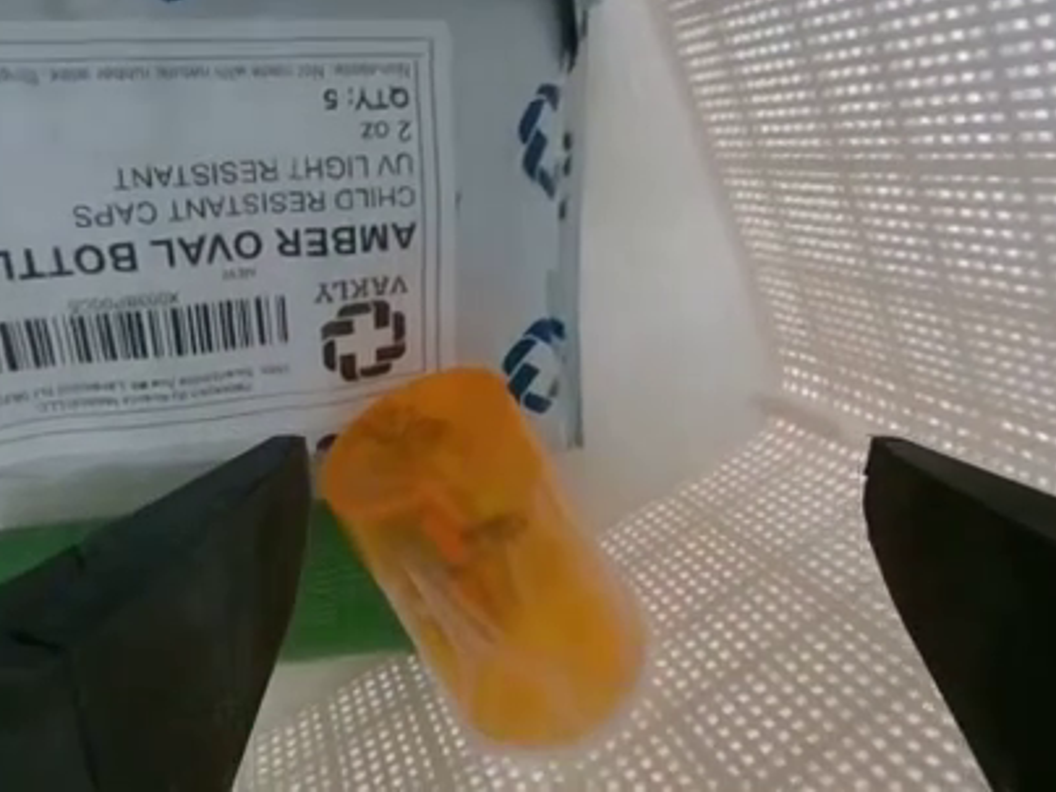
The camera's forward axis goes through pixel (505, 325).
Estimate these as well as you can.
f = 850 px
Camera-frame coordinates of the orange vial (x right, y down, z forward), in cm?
(-1.0, 4.1, 15.7)
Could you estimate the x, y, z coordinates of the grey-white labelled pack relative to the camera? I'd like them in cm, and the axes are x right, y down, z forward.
(-6.3, -2.1, 14.0)
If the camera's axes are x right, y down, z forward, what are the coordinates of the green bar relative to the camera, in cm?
(-3.5, 6.0, 17.9)
